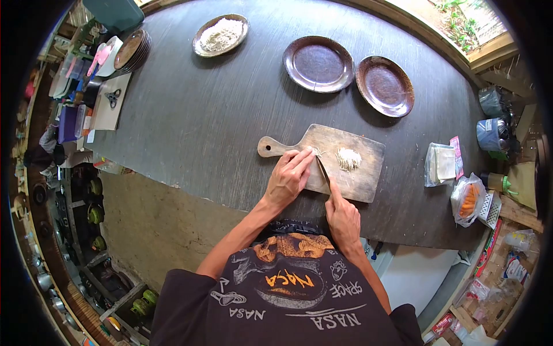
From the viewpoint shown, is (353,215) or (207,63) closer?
(353,215)

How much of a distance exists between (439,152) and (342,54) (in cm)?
41.3

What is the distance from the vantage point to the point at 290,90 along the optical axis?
41.3cm

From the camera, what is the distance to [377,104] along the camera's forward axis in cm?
38.0

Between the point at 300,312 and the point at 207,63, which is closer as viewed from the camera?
the point at 300,312

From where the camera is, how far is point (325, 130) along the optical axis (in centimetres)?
40.5

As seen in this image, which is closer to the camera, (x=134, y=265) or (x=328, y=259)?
(x=328, y=259)

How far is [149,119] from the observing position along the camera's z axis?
448 mm

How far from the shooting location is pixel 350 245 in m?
0.347

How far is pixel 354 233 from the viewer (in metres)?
0.353

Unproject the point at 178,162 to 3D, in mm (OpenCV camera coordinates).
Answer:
(-295, -51, 454)

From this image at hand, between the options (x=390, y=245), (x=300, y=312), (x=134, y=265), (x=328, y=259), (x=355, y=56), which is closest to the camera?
(x=300, y=312)

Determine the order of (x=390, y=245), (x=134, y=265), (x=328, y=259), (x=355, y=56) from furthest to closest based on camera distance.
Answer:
(x=134, y=265) → (x=390, y=245) → (x=355, y=56) → (x=328, y=259)

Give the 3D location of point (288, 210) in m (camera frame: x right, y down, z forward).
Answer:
(0.023, 0.079, 0.447)

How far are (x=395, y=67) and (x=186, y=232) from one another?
6.230 feet

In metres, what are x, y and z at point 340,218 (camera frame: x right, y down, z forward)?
(0.131, 0.082, 0.357)

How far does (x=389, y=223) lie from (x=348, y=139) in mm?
280

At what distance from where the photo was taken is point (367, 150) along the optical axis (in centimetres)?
40.6

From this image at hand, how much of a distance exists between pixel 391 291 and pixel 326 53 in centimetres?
93.6

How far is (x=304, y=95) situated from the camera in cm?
41.1

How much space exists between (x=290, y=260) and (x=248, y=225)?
13.4 cm

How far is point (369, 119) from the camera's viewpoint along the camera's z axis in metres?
0.407

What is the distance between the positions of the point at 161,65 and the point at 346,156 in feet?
2.246
